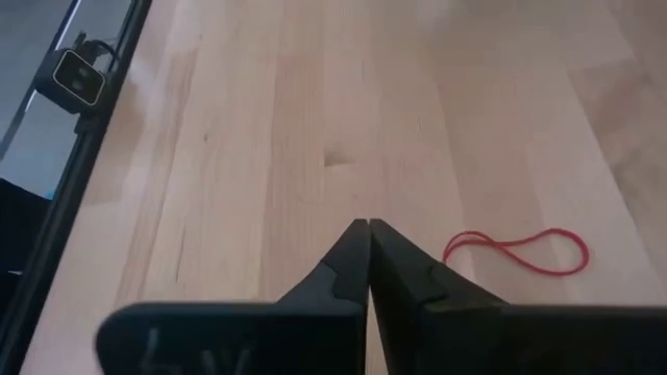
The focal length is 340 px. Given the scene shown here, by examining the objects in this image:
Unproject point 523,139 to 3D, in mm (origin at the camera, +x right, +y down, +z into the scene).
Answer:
(135, -33, 235)

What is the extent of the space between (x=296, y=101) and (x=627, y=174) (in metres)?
0.244

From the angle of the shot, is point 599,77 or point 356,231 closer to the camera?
point 356,231

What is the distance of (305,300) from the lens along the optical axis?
0.059 metres

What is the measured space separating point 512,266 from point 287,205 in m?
0.154

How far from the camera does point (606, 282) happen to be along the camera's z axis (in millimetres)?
186

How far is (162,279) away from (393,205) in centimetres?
17.8

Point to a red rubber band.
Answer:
(518,250)

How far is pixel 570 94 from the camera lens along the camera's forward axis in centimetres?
24.3

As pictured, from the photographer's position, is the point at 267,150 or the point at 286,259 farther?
the point at 267,150

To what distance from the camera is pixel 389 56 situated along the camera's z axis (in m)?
0.299

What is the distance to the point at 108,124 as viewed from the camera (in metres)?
0.345

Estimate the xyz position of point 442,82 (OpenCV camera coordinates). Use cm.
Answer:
(9.0, -8.4, 27.4)

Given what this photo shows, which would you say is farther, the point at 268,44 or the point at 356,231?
the point at 268,44

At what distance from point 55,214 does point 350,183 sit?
0.875ft

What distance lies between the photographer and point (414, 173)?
24.2cm

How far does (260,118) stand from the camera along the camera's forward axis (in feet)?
0.986

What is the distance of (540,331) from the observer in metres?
0.034
